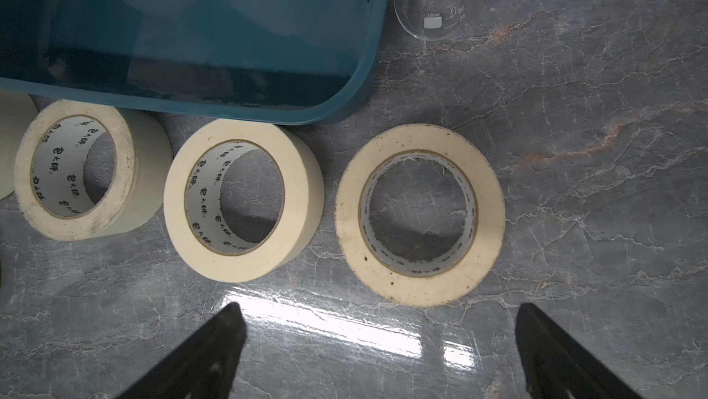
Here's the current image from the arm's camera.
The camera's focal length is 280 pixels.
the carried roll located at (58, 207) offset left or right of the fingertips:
Left: 27.2 cm.
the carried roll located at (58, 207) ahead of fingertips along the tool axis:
13.0 cm.
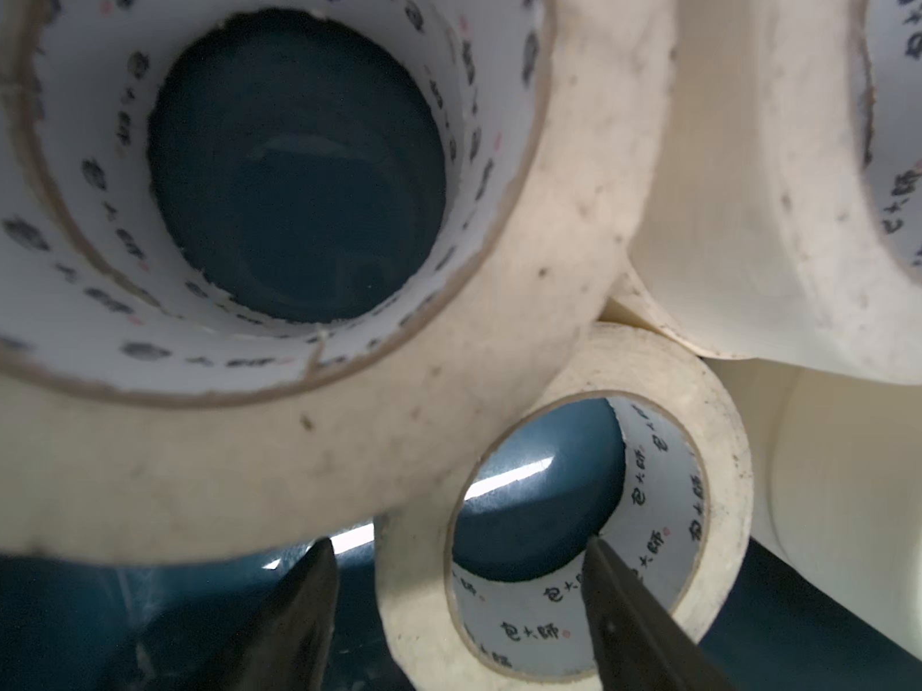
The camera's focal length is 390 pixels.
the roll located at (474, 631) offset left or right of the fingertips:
Right: 0.5 cm.
